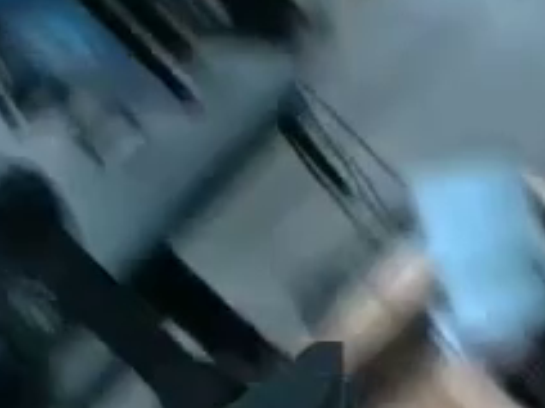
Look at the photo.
(1) Estimate the camera's range to point column 3, row 404.
Solution: about 1.7 ft
(2) Relative to point column 224, row 55, how far back does point column 330, row 239 sit?
Solution: about 4.1 ft
(3) Guess how far point column 155, row 216 is from the lens.
Solution: about 3.9 ft
(4) Which is at less depth: point column 201, row 168 or point column 145, row 137?
Solution: point column 201, row 168
(5) Checking: how far is point column 237, row 88 from my camera right now?
Solution: about 4.4 ft
(6) Q: distance between point column 237, row 88 and point column 145, row 137?
Solution: about 0.7 ft
